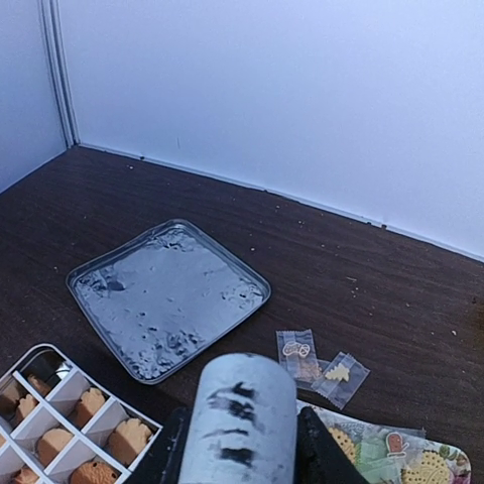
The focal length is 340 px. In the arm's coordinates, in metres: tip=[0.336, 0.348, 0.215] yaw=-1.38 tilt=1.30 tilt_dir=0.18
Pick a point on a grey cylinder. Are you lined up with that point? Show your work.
Grey cylinder: at (241, 439)
Spot straight below the gripper: (244, 422)
Error right in the image ≈ -0.001 m
Error up in the image ≈ -0.015 m
Image right, in the arm's axes = (cos(yaw), sin(yaw)) = (cos(-1.38), sin(-1.38)) = (0.190, -0.982)
Image up, in the arm's axes = (-sin(yaw), cos(yaw)) = (0.982, 0.190)
Move = error right × image right + error up × image up = -0.001 × (0.190, -0.982) + (-0.015) × (0.982, 0.190) = (-0.015, -0.002) m
Target = tip + move = (0.336, 0.348) + (-0.015, -0.002) = (0.321, 0.346) m
Length of the move = √((-0.015)² + (-0.002)²) = 0.015 m
Lined up (within 0.02 m)? 0.015 < 0.02, so yes
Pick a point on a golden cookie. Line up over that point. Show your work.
Golden cookie: at (432, 471)
Spot straight below the gripper: (244, 422)
Error right in the image ≈ 0.164 m
Error up in the image ≈ 0.004 m
Image right, in the arm's axes = (cos(yaw), sin(yaw)) = (cos(-1.38), sin(-1.38)) = (0.190, -0.982)
Image up, in the arm's axes = (-sin(yaw), cos(yaw)) = (0.982, 0.190)
Move = error right × image right + error up × image up = 0.164 × (0.190, -0.982) + 0.004 × (0.982, 0.190) = (0.035, -0.160) m
Target = tip + move = (0.336, 0.348) + (0.035, -0.160) = (0.371, 0.188) m
Length of the move = √(0.035² + (-0.160)²) = 0.164 m
Lined up to begin with (within 0.02 m)? 0.164 ≥ 0.02, so no
